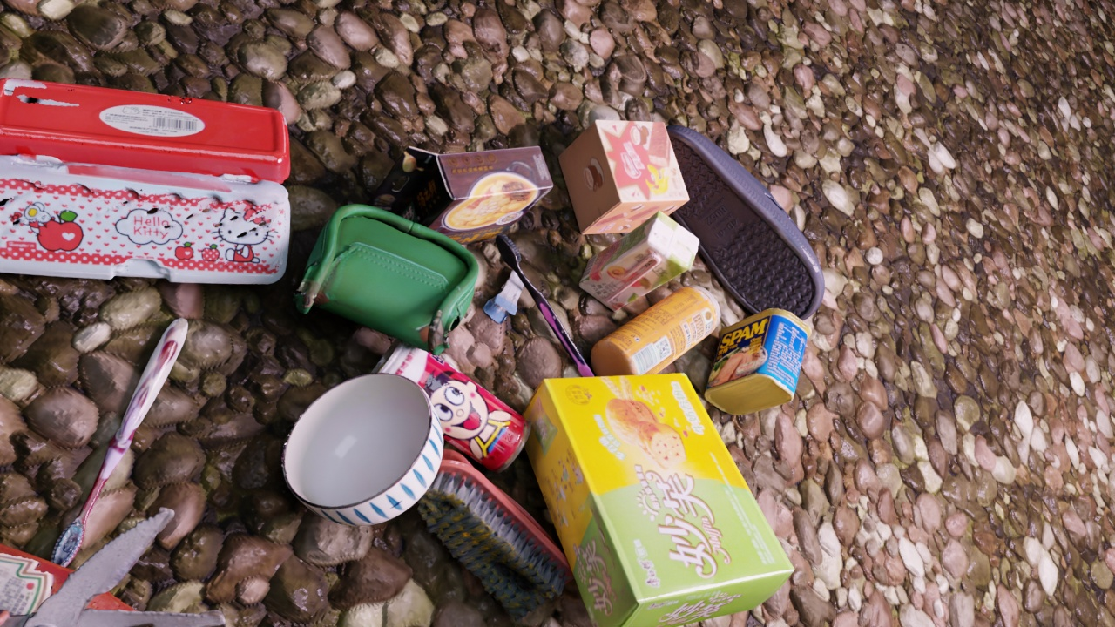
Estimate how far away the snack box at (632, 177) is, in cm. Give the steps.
Edge pixels: (599, 120), (635, 229)
Physical span parallel to the image plane ≈ 12.1 cm
Span in the image = √((635 - 599)² + (229 - 120)²) = 115 px
Focal length ≈ 800 px
Depth = focal length × physical span / span in the image = 800 × 12.1 / 115 = 84.2 cm
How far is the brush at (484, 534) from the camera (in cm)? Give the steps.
Edge pixels: (437, 472), (560, 595)
Physical span parallel to the image plane ≈ 14.0 cm
Span in the image = √((560 - 437)² + (595 - 472)²) = 174 px
Depth = focal length × physical span / span in the image = 800 × 14.0 / 174 = 64.4 cm
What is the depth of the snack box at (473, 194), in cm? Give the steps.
Edge pixels: (375, 196), (548, 193)
Physical span parallel to the image plane ≈ 15.2 cm
Span in the image = √((548 - 375)² + (196 - 193)²) = 173 px
Depth = focal length × physical span / span in the image = 800 × 15.2 / 173 = 70.3 cm
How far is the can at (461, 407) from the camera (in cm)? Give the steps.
Edge pixels: (384, 355), (518, 455)
Physical span parallel to the image plane ≈ 13.8 cm
Span in the image = √((518 - 384)² + (455 - 355)²) = 167 px
Depth = focal length × physical span / span in the image = 800 × 13.8 / 167 = 66.1 cm
